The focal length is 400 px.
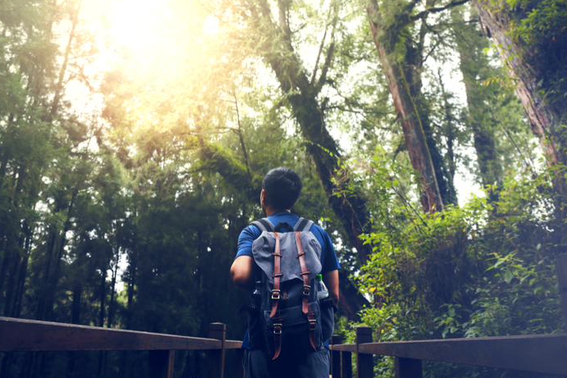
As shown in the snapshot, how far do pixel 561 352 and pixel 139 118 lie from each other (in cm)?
1103

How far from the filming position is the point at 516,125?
10.3 metres

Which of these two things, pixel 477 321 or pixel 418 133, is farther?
pixel 418 133

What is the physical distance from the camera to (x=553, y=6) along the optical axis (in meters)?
4.01

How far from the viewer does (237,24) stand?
9599mm

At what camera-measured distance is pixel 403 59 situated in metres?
8.15

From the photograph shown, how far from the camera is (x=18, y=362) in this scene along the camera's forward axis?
13.9 m

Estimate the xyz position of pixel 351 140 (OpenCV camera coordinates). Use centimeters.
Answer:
(187, -134, 1096)

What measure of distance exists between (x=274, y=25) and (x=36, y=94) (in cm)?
933

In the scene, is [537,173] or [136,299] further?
[136,299]

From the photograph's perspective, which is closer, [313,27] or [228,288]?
[313,27]

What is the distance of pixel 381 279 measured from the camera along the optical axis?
5.00m

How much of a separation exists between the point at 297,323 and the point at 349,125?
968 centimetres

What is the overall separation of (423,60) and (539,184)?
6.30m

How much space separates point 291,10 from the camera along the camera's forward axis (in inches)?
374

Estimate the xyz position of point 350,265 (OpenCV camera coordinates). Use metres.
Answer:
(2.01, 2.28, 11.98)

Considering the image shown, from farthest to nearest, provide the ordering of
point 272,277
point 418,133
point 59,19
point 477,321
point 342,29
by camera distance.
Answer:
point 59,19 → point 342,29 → point 418,133 → point 477,321 → point 272,277

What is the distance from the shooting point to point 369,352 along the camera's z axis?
242 cm

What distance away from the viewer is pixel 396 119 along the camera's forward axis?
9055 millimetres

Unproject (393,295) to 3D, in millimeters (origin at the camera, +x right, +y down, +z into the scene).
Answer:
(1343, 1305, 4929)

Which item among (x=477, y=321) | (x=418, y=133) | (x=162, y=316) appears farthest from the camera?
(x=162, y=316)

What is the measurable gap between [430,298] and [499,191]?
1390 mm

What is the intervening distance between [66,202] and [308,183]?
9.18 meters
